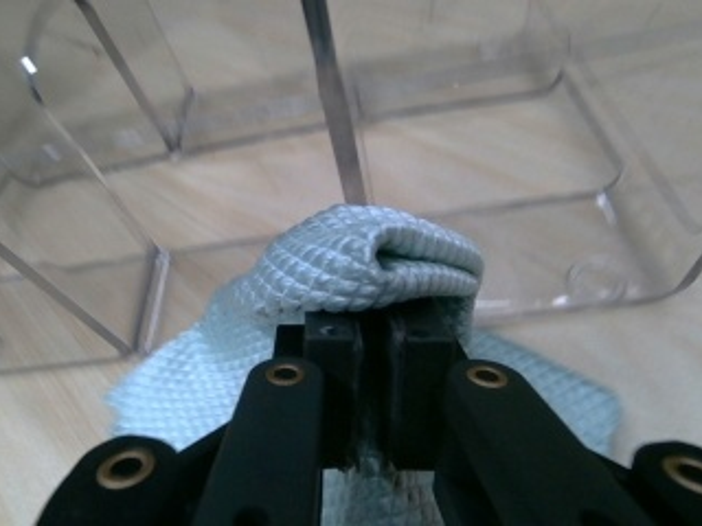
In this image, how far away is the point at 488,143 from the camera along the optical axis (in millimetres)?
185

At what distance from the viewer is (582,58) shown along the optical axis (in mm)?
209

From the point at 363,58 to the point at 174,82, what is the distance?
4.05 inches

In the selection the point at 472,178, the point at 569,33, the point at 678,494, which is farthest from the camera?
the point at 569,33

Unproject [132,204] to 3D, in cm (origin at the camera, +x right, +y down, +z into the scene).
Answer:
(-9.3, -2.5, 19.5)

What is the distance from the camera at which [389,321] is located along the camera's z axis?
0.263 ft

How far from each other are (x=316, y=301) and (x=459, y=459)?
0.111 ft

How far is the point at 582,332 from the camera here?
0.14 m

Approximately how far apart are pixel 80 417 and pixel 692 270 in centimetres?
18.4

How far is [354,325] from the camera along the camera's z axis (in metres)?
0.08

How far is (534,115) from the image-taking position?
0.19 meters

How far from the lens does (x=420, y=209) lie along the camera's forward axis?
170 mm

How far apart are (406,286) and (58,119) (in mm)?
251

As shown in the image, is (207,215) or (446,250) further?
(207,215)

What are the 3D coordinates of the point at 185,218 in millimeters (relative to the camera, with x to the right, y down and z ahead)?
(-66, -18, 185)

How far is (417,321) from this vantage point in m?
0.08

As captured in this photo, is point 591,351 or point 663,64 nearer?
point 591,351

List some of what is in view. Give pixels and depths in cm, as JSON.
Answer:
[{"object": "pale blue waffle-weave cloth", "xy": [363, 268], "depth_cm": 8.2}]
